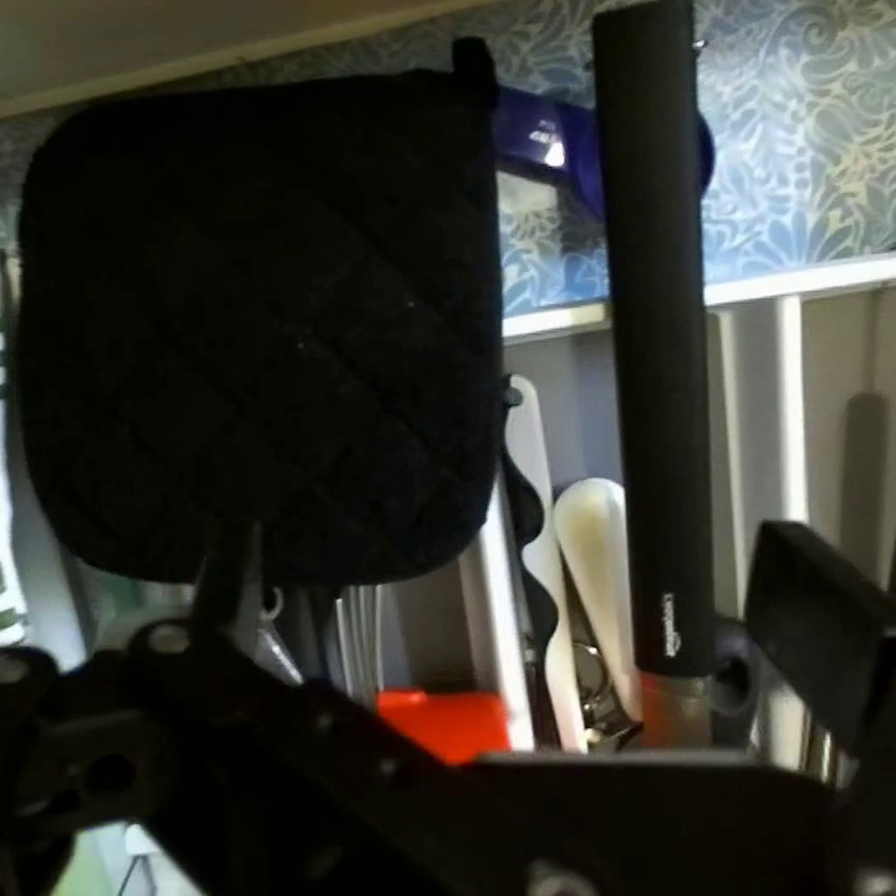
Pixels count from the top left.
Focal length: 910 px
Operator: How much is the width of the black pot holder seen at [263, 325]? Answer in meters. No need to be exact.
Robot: 0.17 m
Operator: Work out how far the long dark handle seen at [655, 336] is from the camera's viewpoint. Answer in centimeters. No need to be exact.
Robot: 28 cm
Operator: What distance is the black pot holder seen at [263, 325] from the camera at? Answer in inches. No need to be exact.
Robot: 12 in
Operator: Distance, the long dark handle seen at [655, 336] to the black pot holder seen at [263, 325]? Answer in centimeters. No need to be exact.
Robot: 12 cm
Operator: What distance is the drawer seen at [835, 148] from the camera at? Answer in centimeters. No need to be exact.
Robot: 32 cm
